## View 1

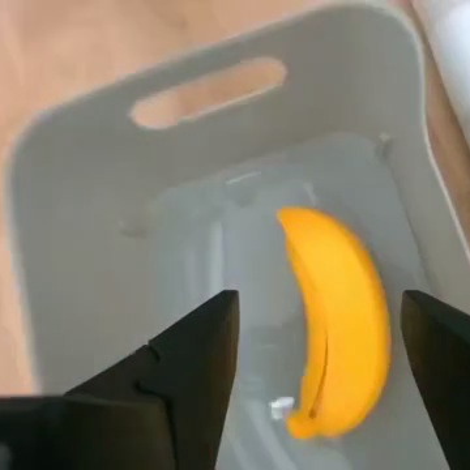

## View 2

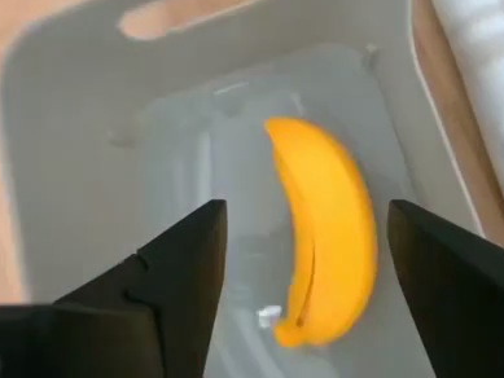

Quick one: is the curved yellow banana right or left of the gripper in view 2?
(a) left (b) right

(b) right

